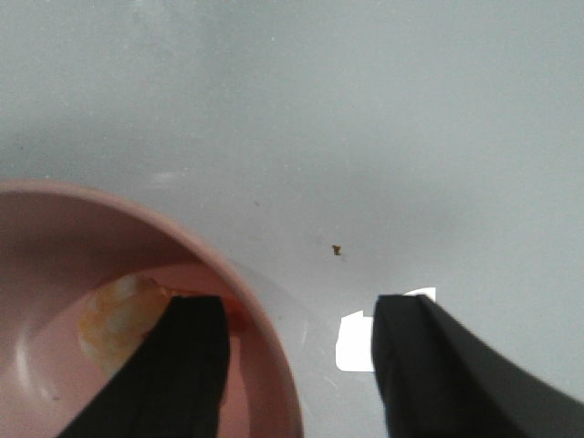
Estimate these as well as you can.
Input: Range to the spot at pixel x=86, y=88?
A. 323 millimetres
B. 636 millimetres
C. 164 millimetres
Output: C
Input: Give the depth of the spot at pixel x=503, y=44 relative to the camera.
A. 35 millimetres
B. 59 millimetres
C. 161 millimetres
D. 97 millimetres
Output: C
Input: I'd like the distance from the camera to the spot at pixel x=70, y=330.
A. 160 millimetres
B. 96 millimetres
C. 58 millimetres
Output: A
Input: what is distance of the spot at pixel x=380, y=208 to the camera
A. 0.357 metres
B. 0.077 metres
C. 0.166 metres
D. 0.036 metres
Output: C
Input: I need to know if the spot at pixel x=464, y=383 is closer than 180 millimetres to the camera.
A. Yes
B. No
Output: A
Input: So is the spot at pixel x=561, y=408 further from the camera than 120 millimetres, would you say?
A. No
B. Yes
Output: A
